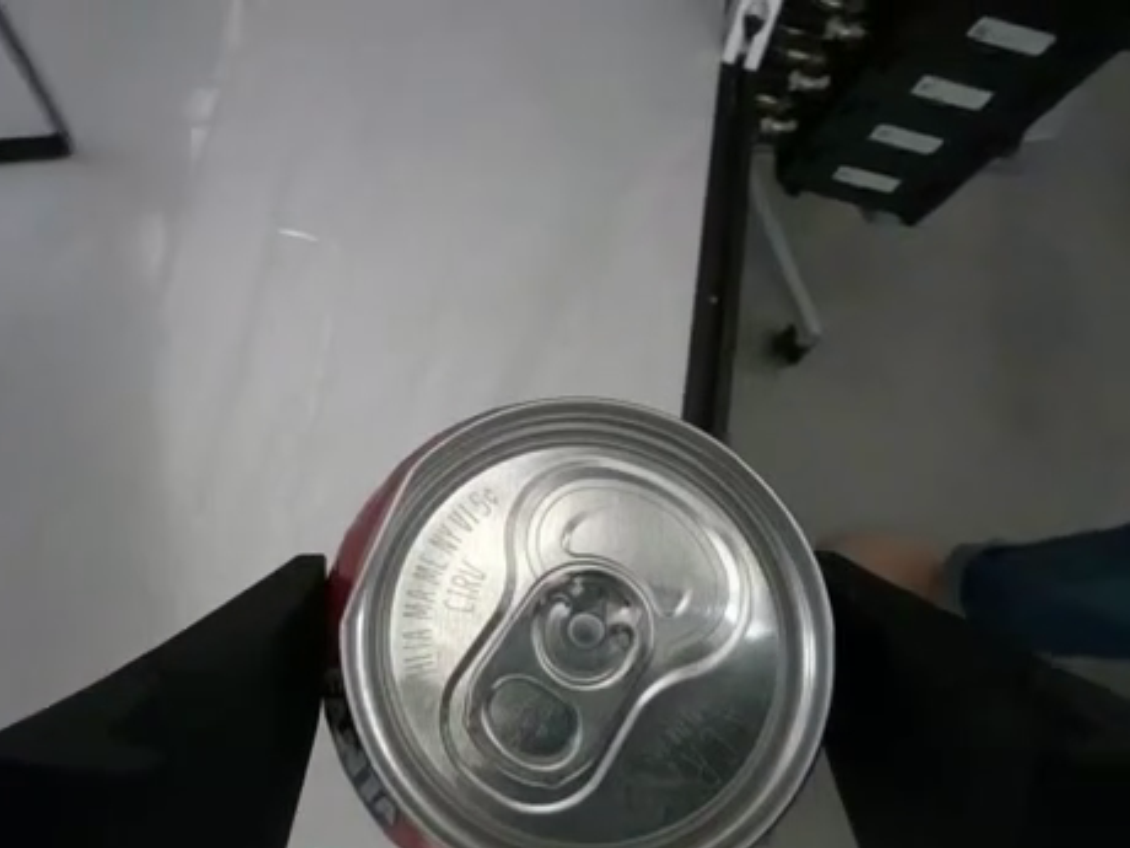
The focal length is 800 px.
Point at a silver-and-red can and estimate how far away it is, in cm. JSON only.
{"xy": [578, 687], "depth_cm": 8.7}
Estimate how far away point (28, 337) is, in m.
0.300
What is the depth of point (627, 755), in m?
0.085
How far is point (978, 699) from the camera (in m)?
0.066
